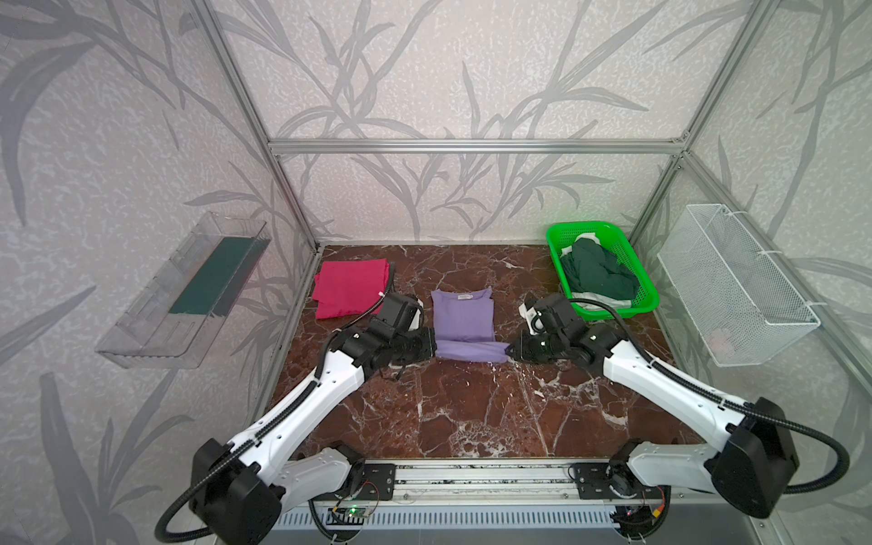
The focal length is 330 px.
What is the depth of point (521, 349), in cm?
70.1
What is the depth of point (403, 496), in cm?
73.5
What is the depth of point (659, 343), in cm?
98.5
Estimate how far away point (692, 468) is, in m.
0.507
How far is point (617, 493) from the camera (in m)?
0.725
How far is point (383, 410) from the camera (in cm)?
85.8
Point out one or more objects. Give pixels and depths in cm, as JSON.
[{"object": "dark green t-shirt", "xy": [589, 264], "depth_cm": 102.4}, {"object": "green plastic basket", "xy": [647, 301], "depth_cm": 100.2}]
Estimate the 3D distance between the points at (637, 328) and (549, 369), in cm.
31.8
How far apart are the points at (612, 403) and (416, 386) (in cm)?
51.7
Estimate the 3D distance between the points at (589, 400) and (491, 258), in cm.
55.6
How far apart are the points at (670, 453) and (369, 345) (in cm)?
53.4
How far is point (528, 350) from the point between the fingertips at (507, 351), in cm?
10.3
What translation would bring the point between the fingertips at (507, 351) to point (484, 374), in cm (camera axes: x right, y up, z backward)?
-4.7, -9.1, -11.1
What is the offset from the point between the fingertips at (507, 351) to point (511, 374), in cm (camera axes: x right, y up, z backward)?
2.8, -9.0, -11.8
